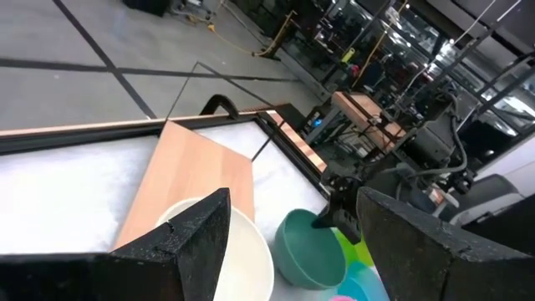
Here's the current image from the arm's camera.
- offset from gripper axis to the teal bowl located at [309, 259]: right 6cm, down 30cm
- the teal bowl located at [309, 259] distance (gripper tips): 43cm
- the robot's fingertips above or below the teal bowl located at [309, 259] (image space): above
